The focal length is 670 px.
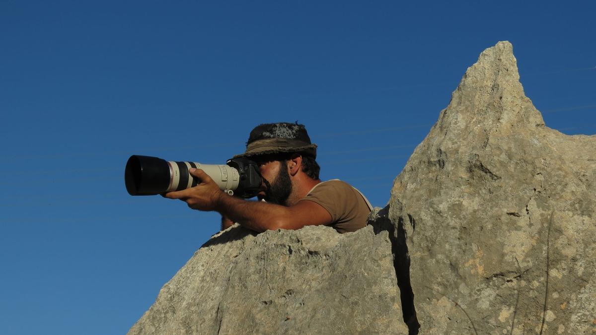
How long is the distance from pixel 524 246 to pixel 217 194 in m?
2.46

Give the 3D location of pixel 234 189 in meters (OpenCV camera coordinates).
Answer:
(-0.49, 0.17, 5.19)

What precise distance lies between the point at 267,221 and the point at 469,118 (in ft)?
5.02

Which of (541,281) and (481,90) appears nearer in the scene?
(541,281)

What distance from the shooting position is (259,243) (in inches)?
166

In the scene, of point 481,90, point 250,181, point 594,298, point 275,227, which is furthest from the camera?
point 250,181

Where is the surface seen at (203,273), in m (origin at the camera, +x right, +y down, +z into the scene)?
(-0.66, 0.74, 4.65)

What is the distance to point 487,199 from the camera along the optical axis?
3.19m

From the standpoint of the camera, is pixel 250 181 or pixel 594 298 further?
pixel 250 181

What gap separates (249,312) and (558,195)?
5.91 ft

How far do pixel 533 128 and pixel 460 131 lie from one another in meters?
0.36

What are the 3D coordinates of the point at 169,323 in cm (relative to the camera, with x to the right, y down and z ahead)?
(-86, 104, 446)

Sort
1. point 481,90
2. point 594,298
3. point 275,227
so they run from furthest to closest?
1. point 275,227
2. point 481,90
3. point 594,298

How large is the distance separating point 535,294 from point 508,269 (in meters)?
0.16

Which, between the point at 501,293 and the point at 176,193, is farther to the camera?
the point at 176,193

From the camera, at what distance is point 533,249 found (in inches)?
121

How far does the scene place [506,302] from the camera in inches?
120

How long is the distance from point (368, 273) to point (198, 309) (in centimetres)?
149

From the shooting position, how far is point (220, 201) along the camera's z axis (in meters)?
4.87

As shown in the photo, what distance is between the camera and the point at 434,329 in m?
3.09

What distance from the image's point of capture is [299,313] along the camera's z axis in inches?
137

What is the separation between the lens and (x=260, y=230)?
4.45 m

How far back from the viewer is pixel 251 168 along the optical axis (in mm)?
5211
